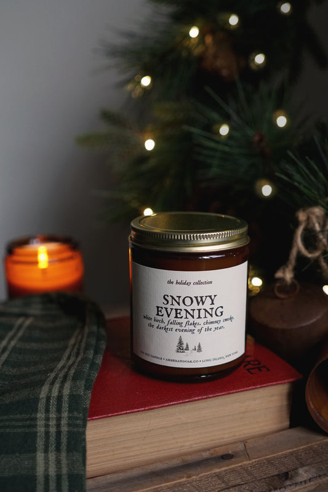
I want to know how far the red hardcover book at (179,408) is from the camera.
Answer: approx. 43.4 cm
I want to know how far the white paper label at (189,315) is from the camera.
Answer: approx. 43.1 cm
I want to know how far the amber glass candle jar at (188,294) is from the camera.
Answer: approx. 42.9 cm
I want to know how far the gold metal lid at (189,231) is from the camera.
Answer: approx. 42.8 cm
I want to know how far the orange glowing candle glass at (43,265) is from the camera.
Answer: approx. 60.7 cm
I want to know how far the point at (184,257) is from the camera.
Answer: approx. 42.4 cm
